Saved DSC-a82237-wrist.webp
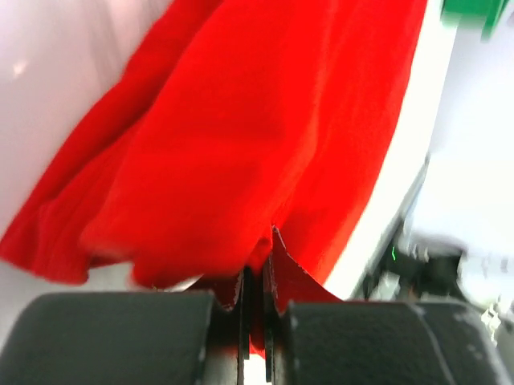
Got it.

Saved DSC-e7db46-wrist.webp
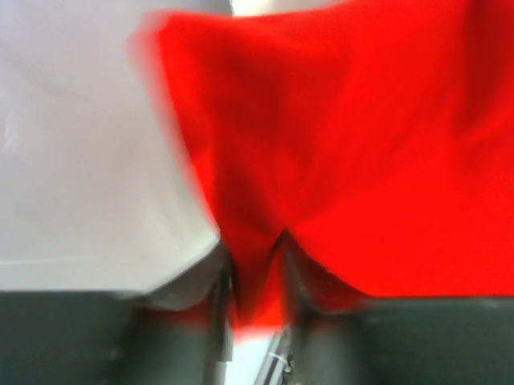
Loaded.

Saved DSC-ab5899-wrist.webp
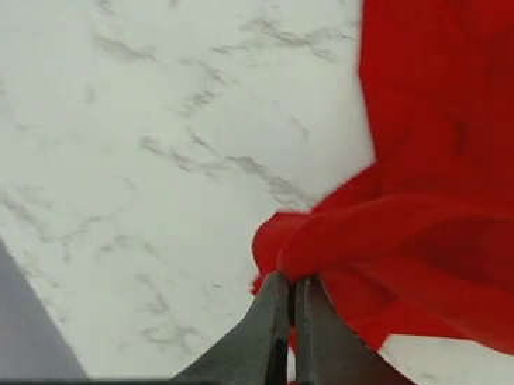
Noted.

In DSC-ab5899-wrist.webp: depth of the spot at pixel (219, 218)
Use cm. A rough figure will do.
43 cm
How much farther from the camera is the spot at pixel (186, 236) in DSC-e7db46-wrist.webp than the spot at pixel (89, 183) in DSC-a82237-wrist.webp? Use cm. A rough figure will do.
14 cm
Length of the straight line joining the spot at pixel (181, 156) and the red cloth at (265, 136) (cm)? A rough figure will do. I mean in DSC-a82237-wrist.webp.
3 cm
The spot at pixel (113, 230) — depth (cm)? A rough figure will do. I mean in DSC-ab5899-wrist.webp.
48 cm
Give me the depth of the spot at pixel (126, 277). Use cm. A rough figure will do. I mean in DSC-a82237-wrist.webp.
13 cm
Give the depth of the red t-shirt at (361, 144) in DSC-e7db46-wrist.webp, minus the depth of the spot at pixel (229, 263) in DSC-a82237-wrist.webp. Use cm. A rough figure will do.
10 cm
